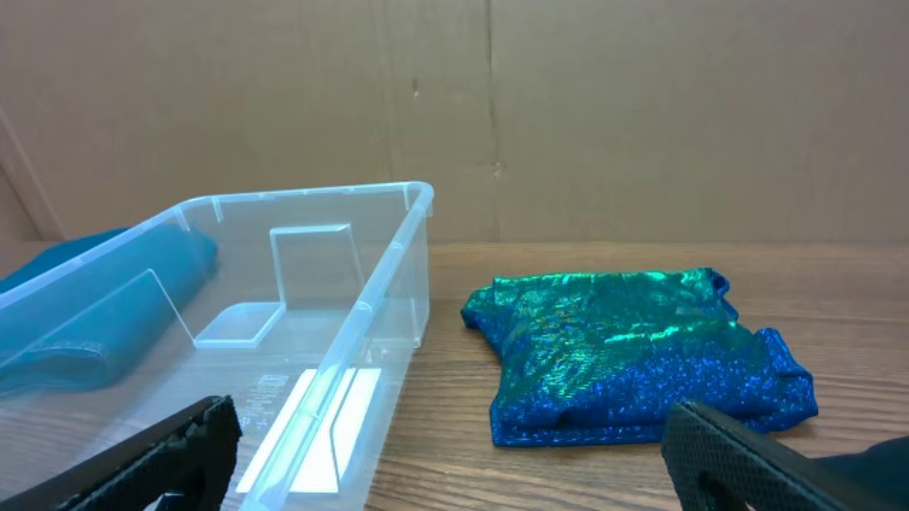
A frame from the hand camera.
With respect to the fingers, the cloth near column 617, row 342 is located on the right.
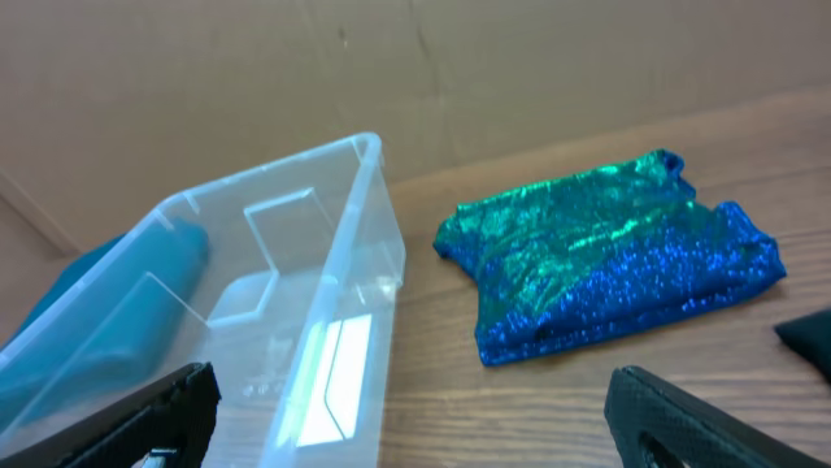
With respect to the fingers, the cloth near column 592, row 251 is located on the right.
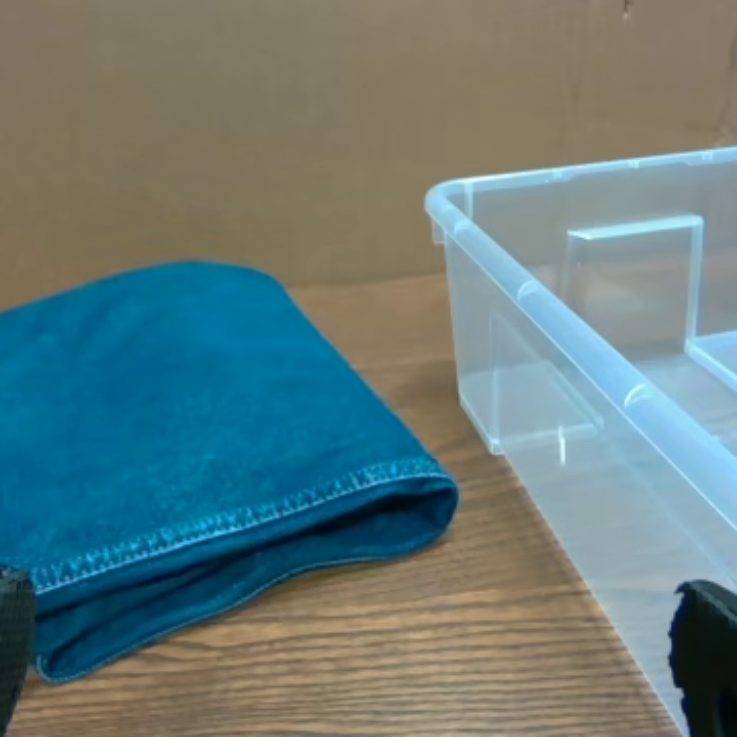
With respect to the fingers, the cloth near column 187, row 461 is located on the left.
